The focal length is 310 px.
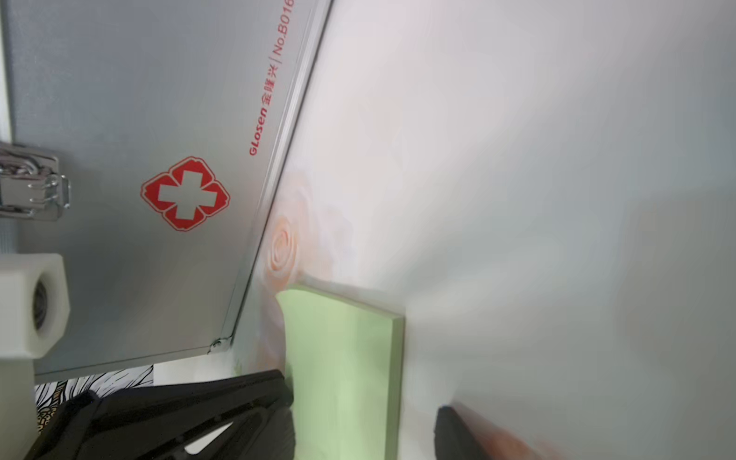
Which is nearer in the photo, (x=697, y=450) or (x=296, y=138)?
(x=697, y=450)

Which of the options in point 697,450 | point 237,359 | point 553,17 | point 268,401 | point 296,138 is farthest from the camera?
point 237,359

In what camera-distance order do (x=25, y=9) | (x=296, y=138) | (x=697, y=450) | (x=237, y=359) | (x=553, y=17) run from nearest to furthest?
(x=697, y=450)
(x=553, y=17)
(x=25, y=9)
(x=296, y=138)
(x=237, y=359)

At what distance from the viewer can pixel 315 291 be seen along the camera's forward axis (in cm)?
16.3

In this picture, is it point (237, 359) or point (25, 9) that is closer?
point (25, 9)

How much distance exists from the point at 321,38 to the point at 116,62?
92 mm

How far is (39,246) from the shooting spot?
14.2 centimetres

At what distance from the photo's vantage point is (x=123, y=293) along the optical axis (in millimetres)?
177

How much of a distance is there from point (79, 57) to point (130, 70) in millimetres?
15

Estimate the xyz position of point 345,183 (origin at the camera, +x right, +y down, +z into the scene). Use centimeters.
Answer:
(-1.1, -2.0, 14.9)

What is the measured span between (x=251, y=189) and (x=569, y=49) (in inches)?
6.36

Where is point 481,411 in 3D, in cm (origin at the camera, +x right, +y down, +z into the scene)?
(3.4, 5.1, 9.4)

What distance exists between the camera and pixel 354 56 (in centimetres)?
14.7

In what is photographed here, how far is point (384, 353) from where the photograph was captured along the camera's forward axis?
12.0 cm

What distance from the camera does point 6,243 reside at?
134mm

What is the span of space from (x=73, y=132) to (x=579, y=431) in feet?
0.648

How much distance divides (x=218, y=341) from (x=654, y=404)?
0.833 feet

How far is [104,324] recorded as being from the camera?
180mm

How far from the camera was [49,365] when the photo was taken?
175 mm

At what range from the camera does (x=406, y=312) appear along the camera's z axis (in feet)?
0.387

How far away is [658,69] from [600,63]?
0.011 meters

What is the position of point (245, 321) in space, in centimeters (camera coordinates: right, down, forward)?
(-9.2, 6.4, 23.2)
